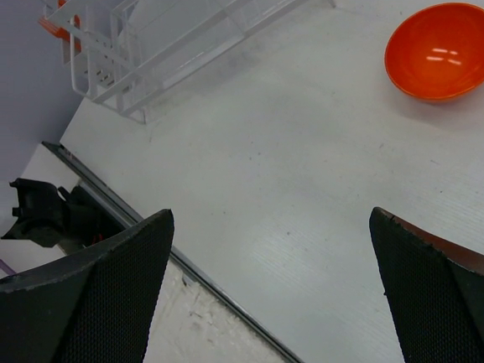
the orange-red bowl seen at (444,50) depth from viewpoint ... 37 centimetres
left or right the orange-red bowl seen at (444,50) ... right
